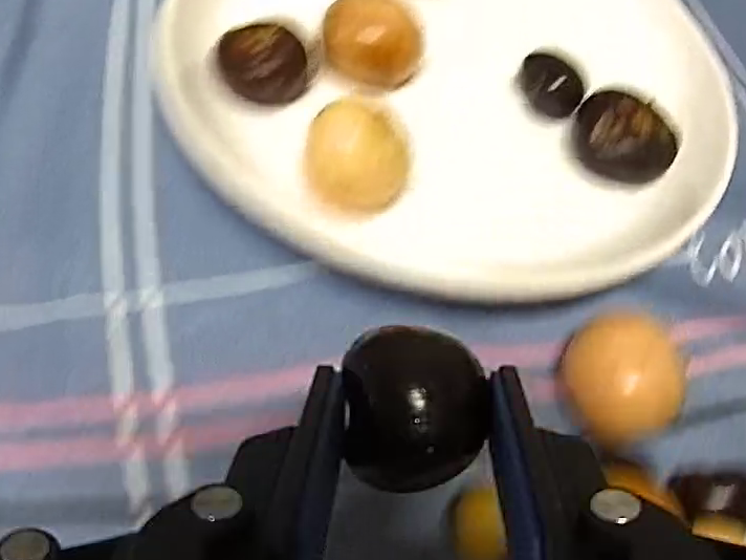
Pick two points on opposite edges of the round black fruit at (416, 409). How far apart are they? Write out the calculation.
True span ≈ 3.1 cm
Endpoints: (415, 327), (417, 491)
Span in the image = sqrt((417 - 415)^2 + (491 - 327)^2) = 164 px
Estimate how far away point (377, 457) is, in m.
0.110
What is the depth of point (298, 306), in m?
0.218
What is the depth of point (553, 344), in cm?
22.6
